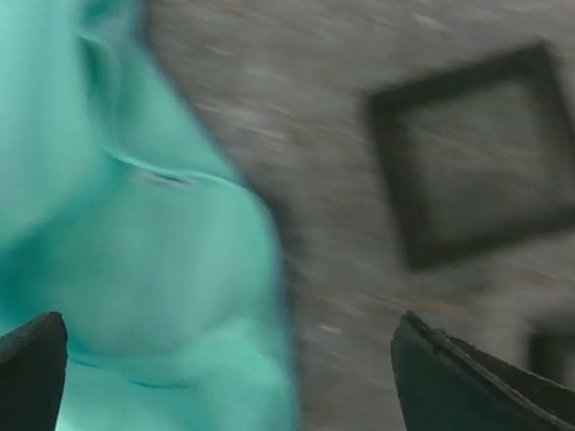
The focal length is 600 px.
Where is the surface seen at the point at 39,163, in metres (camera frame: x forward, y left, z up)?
(0.263, 0.112, 0.023)

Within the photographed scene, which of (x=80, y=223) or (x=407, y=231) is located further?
(x=80, y=223)

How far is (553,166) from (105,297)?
0.189 m

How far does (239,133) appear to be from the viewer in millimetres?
257

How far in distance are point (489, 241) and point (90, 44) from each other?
187 millimetres

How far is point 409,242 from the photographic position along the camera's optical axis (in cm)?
23.9

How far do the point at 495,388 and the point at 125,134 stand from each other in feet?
0.679

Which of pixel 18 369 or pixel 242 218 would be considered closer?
pixel 18 369

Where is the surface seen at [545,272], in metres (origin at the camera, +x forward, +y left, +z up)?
(0.230, -0.096, -0.022)

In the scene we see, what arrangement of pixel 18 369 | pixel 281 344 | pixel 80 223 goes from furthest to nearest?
1. pixel 80 223
2. pixel 281 344
3. pixel 18 369

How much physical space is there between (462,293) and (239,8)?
0.152 m

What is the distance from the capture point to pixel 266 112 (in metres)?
0.257

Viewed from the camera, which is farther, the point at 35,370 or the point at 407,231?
the point at 407,231

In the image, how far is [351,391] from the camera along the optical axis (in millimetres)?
234

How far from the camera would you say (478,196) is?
0.238 meters

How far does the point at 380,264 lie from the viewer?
0.788 feet

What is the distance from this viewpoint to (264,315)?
241 millimetres

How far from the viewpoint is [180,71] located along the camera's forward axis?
0.266 metres

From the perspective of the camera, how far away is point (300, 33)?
0.852 ft

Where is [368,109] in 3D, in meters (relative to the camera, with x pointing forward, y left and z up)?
(0.250, -0.032, 0.043)

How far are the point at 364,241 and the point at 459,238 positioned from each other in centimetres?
3.6

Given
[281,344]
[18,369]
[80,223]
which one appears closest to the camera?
[18,369]
